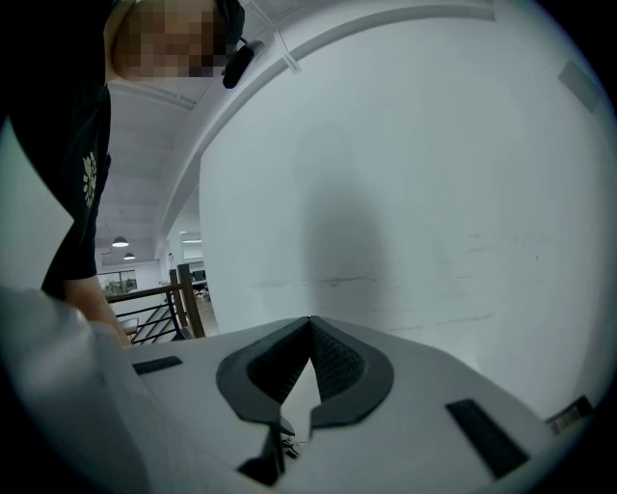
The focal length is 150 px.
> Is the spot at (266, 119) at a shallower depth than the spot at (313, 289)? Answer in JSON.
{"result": false}
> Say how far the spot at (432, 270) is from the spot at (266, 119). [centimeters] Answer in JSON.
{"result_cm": 87.1}
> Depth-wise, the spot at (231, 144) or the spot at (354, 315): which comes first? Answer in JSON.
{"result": "spot at (354, 315)"}
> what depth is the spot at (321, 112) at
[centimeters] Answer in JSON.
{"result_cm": 41.0}
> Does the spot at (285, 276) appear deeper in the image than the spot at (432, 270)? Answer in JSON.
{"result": true}
